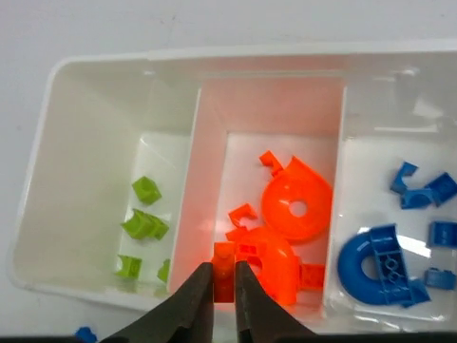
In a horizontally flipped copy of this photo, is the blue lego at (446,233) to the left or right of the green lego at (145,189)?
left

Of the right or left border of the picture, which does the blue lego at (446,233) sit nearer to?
right

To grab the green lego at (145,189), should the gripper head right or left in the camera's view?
left

